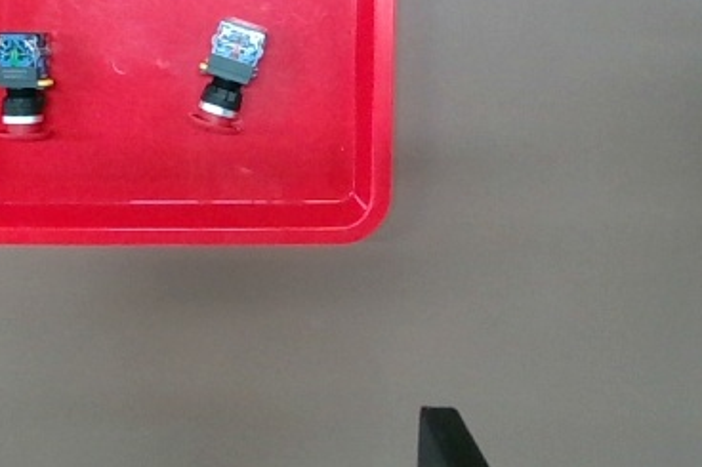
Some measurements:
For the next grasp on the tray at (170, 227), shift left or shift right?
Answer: left
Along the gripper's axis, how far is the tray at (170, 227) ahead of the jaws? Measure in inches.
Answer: 14.9 in
